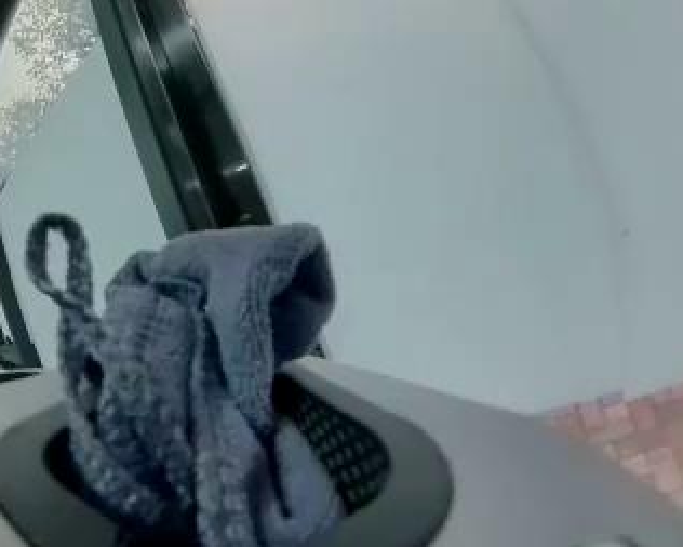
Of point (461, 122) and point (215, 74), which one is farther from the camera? Point (215, 74).
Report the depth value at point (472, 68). Approx. 34.6 centimetres.
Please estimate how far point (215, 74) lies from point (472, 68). Approx. 38.0 centimetres.
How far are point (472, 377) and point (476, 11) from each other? Approx. 45.4 centimetres.
